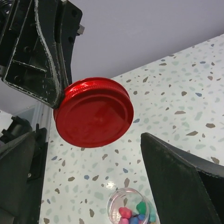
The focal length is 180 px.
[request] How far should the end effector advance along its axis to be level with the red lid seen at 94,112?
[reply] Estimated 0.8 centimeters.
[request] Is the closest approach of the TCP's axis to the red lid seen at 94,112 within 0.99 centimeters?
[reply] no
